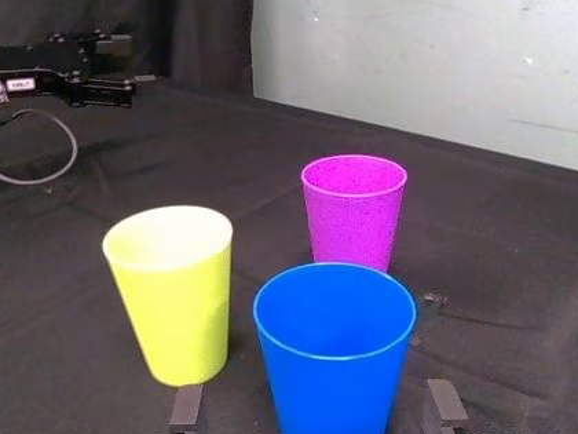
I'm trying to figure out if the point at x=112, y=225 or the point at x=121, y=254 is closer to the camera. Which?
The point at x=121, y=254
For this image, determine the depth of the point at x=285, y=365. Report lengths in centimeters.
Approx. 20 centimeters
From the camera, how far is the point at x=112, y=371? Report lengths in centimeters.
Approx. 30 centimeters
